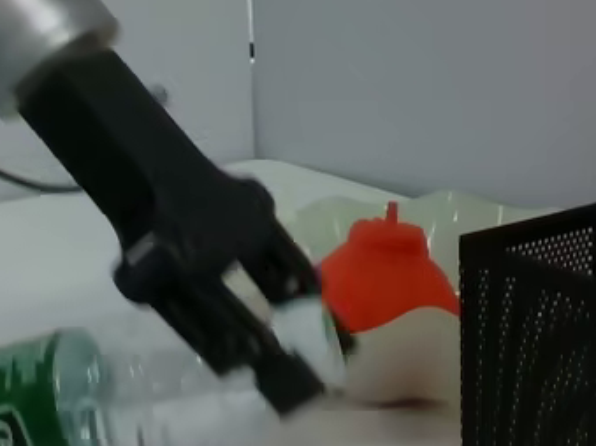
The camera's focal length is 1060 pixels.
Along the camera's viewing axis, how much farther is the surface at [190, 85] than the bottle at [44, 441]? A rough figure will do.
Answer:
26 inches behind.
How far is the surface at [190, 85] from the bottle at [44, 441]? A rough figure will do.
Answer:
About 27 inches apart.
please estimate depth for the surface at [405, 67]
A rough figure will do.
Answer:
The camera is 34 inches from the surface at [405, 67].
The surface at [547, 376] is how far from the surface at [538, 439]? A rough figure will do.
Answer:
1 inch
What is the depth value of the surface at [538, 439]? A rough figure will do.
Answer:
14 inches, roughly.
